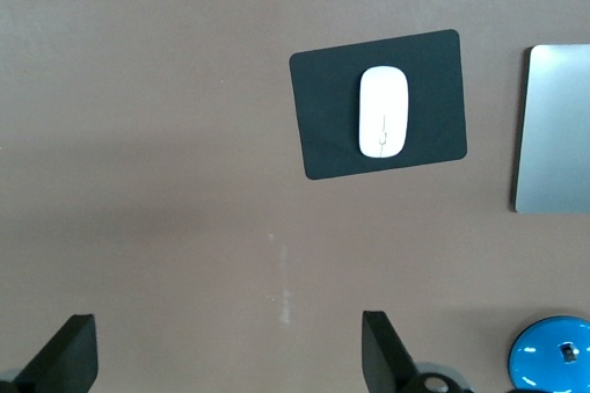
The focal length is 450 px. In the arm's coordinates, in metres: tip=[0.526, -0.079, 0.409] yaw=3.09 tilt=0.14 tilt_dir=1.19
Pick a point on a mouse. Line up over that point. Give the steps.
Mouse: at (384, 85)
Spot straight below the gripper: (266, 128)
Gap right in the picture ~ 0.143 m
Gap up in the picture ~ 0.053 m
Picture right, in the arm's axes = (cos(yaw), sin(yaw)) = (cos(3.09), sin(3.09)) = (-0.999, 0.052)
Picture up, in the arm's axes = (-sin(yaw), cos(yaw)) = (-0.052, -0.999)
Move = gap right * picture right + gap up * picture up = 0.143 * (-0.999, 0.052) + 0.053 * (-0.052, -0.999) = (-0.146, -0.046) m
Goal = tip + move = (0.526, -0.079) + (-0.146, -0.046) = (0.380, -0.125) m
Length of the move = sqrt((-0.146)**2 + (-0.046)**2) = 0.153 m
Lined up before moving (within 0.02 m)? 0.153 >= 0.02, so no
